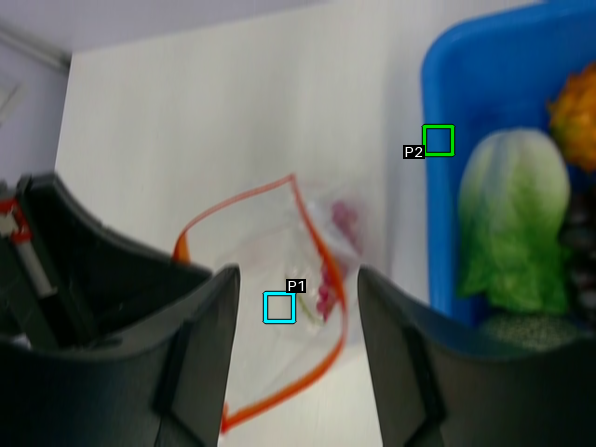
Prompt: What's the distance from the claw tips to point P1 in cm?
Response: 35.3 centimetres.

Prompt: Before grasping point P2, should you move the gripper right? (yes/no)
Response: Yes.

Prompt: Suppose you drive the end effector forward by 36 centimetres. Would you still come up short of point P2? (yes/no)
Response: No.

